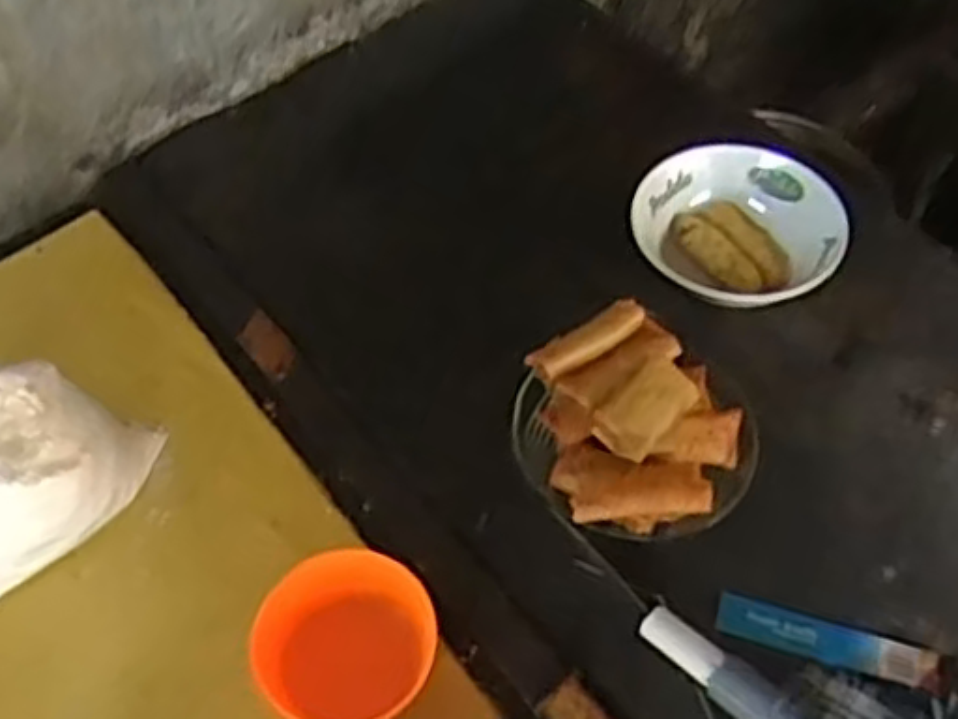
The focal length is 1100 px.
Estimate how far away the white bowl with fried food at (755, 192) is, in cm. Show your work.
Edges: (629, 224), (851, 224)
Physical span ≈ 17.8 cm
Span in pixels = 851 - 629 = 222 px
Distance from the camera = focal length · physical span / span in pixels = 1100 · 17.8 / 222 = 88.2 cm
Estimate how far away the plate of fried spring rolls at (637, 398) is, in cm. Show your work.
Edges: (541, 345), (712, 525)
Physical span ≈ 16.6 cm
Span in pixels = √((712 - 541)² + (525 - 345)²) = 248 px
Distance from the camera = focal length · physical span / span in pixels = 1100 · 16.6 / 248 = 73.6 cm
